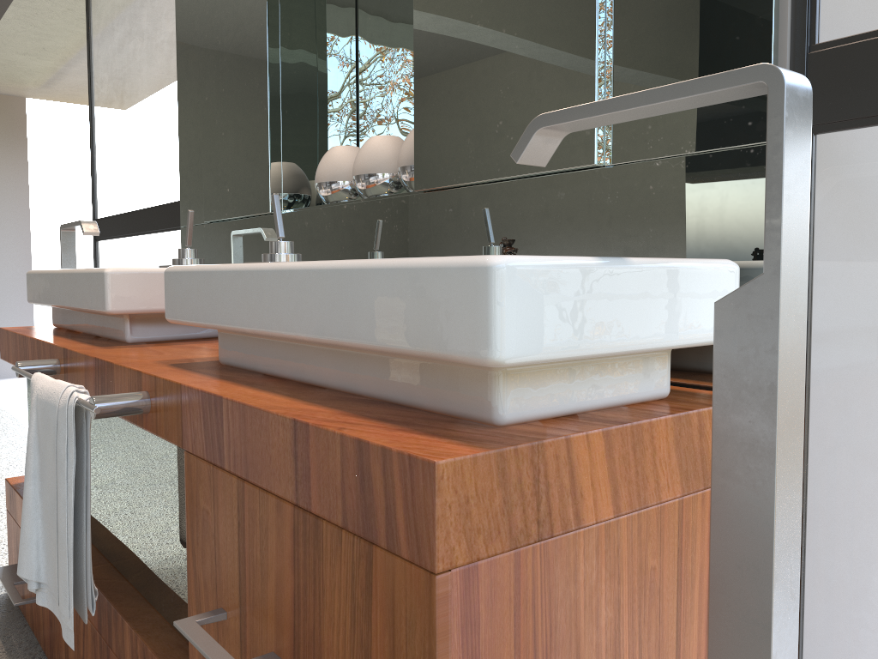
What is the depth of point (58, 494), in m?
1.13
